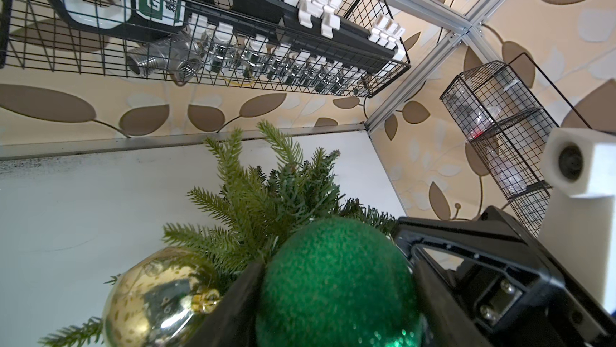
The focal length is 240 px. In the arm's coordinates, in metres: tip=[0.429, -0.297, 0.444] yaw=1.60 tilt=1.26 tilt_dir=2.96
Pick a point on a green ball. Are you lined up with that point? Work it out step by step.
Green ball: at (338, 288)
Spot straight below the gripper: (338, 274)
Offset right in the picture ~ -0.013 m
Offset up in the picture ~ -0.011 m
Picture right, in the arm's axes = (cos(yaw), sin(yaw)) = (cos(1.60), sin(1.60)) = (-0.029, 1.000)
Picture up, in the arm's axes = (-sin(yaw), cos(yaw)) = (-1.000, -0.029)
Move = offset right * picture right + offset up * picture up = -0.013 * (-0.029, 1.000) + (-0.011) * (-1.000, -0.029) = (0.011, -0.013) m
New position = tip + move = (0.429, -0.297) + (0.011, -0.013) = (0.440, -0.310) m
Length of the move = sqrt(0.011**2 + (-0.013)**2) = 0.017 m
Lined up (within 0.02 m)? 0.017 < 0.02, so yes
